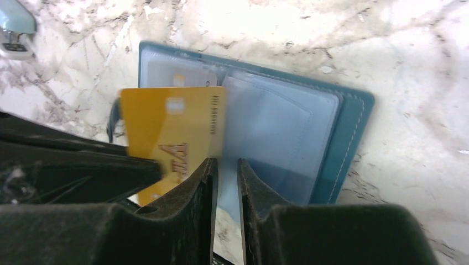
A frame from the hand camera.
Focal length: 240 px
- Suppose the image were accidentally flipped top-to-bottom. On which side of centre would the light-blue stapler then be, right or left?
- left
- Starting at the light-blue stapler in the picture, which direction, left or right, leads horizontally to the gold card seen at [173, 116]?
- right
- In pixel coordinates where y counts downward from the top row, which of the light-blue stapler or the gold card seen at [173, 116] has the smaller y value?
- the light-blue stapler
